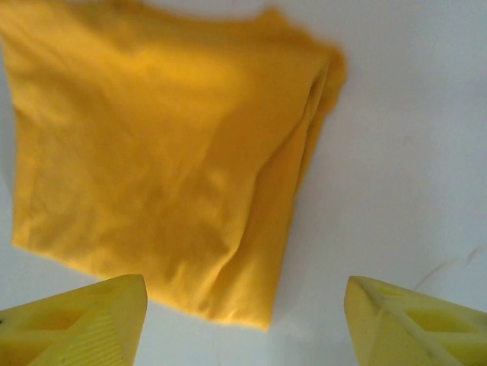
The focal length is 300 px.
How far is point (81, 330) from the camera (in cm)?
6.4
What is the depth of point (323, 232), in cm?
23.1
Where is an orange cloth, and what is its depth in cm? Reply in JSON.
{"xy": [168, 129], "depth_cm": 23.9}
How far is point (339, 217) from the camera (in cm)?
22.8
